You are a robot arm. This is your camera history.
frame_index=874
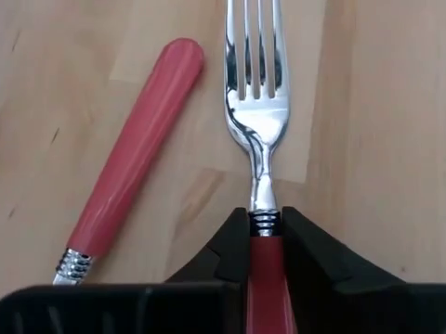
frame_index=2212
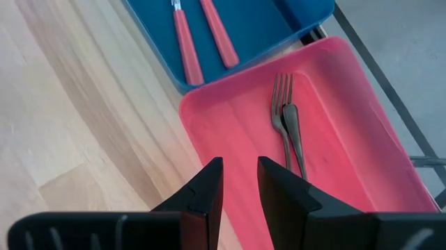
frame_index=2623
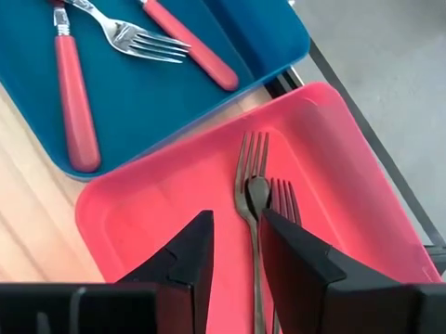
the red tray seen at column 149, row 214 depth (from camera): 8.5 inches
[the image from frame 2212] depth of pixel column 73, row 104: 9.1 inches
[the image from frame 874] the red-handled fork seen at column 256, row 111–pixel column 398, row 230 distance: 2.3 inches
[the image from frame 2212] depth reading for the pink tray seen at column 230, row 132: 10.3 inches
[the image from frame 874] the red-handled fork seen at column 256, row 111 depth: 4.0 inches
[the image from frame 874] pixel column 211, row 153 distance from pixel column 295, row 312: 2.3 inches
